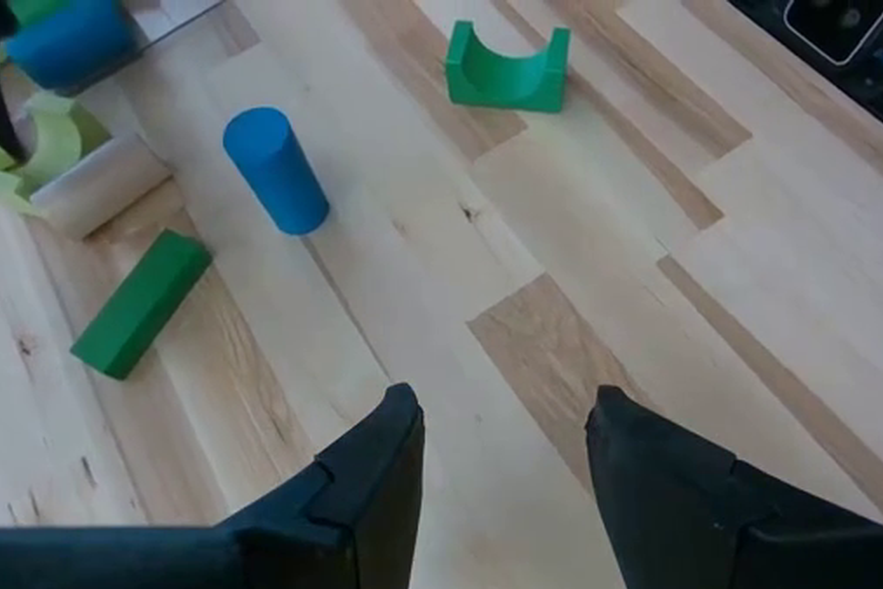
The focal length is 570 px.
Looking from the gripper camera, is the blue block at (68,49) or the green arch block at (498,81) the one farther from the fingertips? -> The blue block.
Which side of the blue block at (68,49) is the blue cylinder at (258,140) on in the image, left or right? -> Right.
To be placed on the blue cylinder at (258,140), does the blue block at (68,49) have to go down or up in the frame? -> Down.
